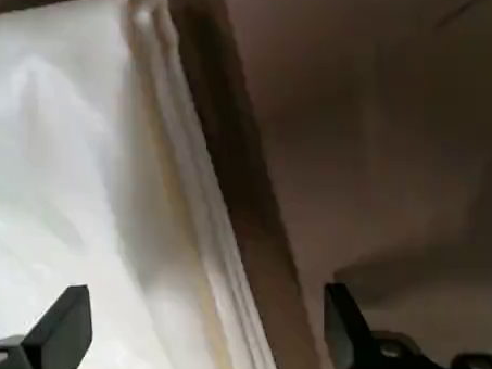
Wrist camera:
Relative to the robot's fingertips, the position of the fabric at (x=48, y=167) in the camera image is higher.
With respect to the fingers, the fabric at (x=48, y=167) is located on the left.
